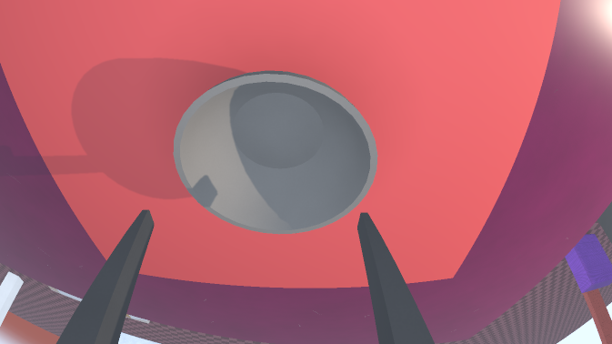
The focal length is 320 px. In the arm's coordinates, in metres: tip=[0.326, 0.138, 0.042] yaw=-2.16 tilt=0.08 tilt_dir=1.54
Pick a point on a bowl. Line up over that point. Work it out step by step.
Bowl: at (275, 152)
Where the gripper would land: (264, 149)
Gap right in the image ~ 0.006 m
Gap up in the image ~ -0.001 m
Image right, in the arm's axes = (cos(yaw), sin(yaw)) = (cos(-2.16), sin(-2.16)) = (-0.556, -0.831)
Image up, in the arm's axes = (-sin(yaw), cos(yaw)) = (0.831, -0.556)
Move = gap right * image right + gap up * image up = 0.006 * (-0.556, -0.831) + (-0.001) * (0.831, -0.556) = (-0.004, -0.004) m
New position = tip + move = (0.326, 0.138) + (-0.004, -0.004) = (0.322, 0.134) m
Length of the move = sqrt((-0.004)**2 + (-0.004)**2) = 0.006 m
Lined up to begin with (within 0.02 m)? 0.006 < 0.02, so yes
